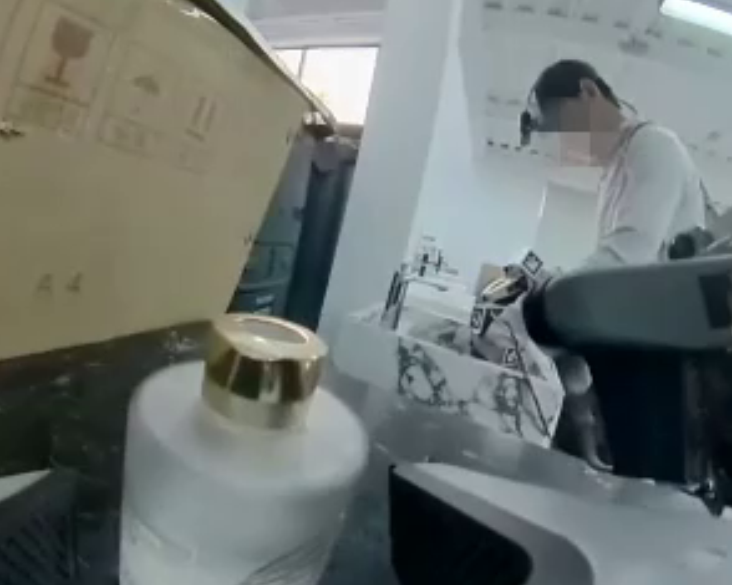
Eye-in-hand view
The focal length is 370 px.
Is there a bottle in view? Reply YES or NO.

YES.

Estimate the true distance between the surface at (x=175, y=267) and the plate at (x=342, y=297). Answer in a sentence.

This photo doesn't show any plate.

Which one's further back, the surface at (x=28, y=180) or the surface at (x=494, y=252)? Answer in a sentence.

Of the pair the surface at (x=28, y=180) and the surface at (x=494, y=252), the one farther out is the surface at (x=494, y=252).

Can you tell if the surface at (x=414, y=140) is closer to the camera than the surface at (x=18, y=409)? Reply YES or NO.

NO.

